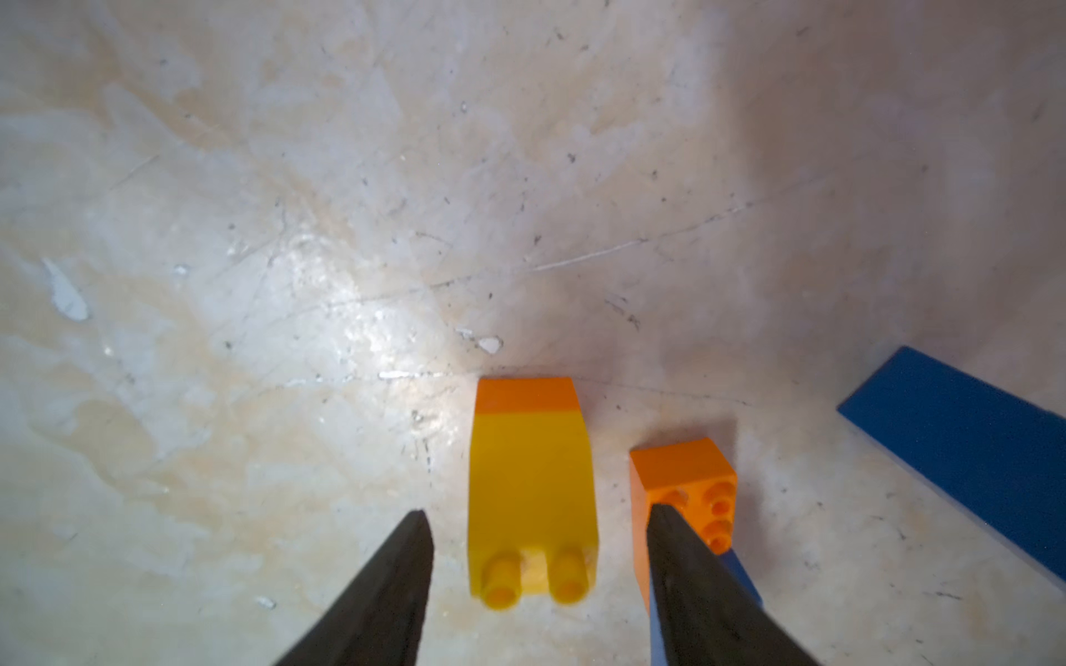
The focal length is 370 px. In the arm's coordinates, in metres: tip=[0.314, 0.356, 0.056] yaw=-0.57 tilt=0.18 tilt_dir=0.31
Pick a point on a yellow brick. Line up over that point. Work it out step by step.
Yellow brick: at (531, 484)
Where the gripper would land: (539, 539)
Gap right in the picture: about -0.002 m
Gap up in the picture: about 0.012 m
Picture right, in the arm's axes = (cos(yaw), sin(yaw)) = (cos(-0.57), sin(-0.57)) = (0.842, -0.540)
Picture up, in the arm's axes = (-sin(yaw), cos(yaw)) = (0.540, 0.842)
Move = gap right * picture right + gap up * picture up = -0.002 * (0.842, -0.540) + 0.012 * (0.540, 0.842) = (0.005, 0.011) m
New position = tip + move = (0.314, 0.356) + (0.005, 0.011) = (0.319, 0.367) m
Length of the move = sqrt(0.005^2 + 0.011^2) = 0.012 m
Lined up already (within 0.02 m)? 0.012 < 0.02, so yes
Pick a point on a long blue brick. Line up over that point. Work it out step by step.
Long blue brick: at (950, 439)
Where the gripper would land: (539, 539)
Gap right in the picture: about 0.125 m
Gap up in the picture: about 0.013 m
Picture right, in the arm's axes = (cos(yaw), sin(yaw)) = (cos(-0.57), sin(-0.57)) = (0.842, -0.540)
Picture up, in the arm's axes = (-sin(yaw), cos(yaw)) = (0.540, 0.842)
Move = gap right * picture right + gap up * picture up = 0.125 * (0.842, -0.540) + 0.013 * (0.540, 0.842) = (0.112, -0.057) m
New position = tip + move = (0.314, 0.356) + (0.112, -0.057) = (0.426, 0.299) m
Length of the move = sqrt(0.112^2 + (-0.057)^2) = 0.126 m
Lined up already (within 0.02 m)? 0.126 >= 0.02, so no
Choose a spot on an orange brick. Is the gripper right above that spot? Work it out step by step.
Orange brick: at (681, 467)
Where the gripper would land: (539, 539)
Gap right in the picture: about 0.053 m
Gap up in the picture: about -0.006 m, after correcting for the viewing angle (in raw pixels, the point is above the landing spot)
Picture right, in the arm's axes = (cos(yaw), sin(yaw)) = (cos(-0.57), sin(-0.57)) = (0.842, -0.540)
Picture up, in the arm's axes = (-sin(yaw), cos(yaw)) = (0.540, 0.842)
Move = gap right * picture right + gap up * picture up = 0.053 * (0.842, -0.540) + (-0.006) * (0.540, 0.842) = (0.041, -0.034) m
New position = tip + move = (0.314, 0.356) + (0.041, -0.034) = (0.355, 0.322) m
Length of the move = sqrt(0.041^2 + (-0.034)^2) = 0.053 m
Lined up (within 0.02 m)? 0.053 >= 0.02, so no
